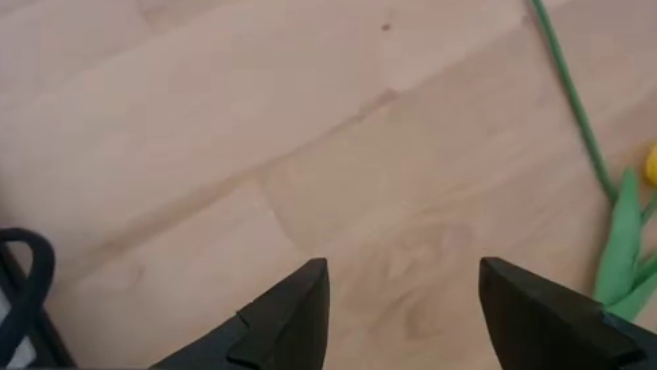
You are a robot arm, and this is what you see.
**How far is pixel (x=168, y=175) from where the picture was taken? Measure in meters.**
Somewhere near 0.227 m.

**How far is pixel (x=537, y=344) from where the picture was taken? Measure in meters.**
Somewhere near 0.072 m.

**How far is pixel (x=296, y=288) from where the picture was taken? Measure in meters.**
Somewhere near 0.084 m.

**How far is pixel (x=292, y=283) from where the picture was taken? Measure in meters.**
Somewhere near 0.088 m.

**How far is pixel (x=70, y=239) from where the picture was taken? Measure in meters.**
Somewhere near 0.220 m.

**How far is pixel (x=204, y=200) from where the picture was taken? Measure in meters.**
Somewhere near 0.226 m.

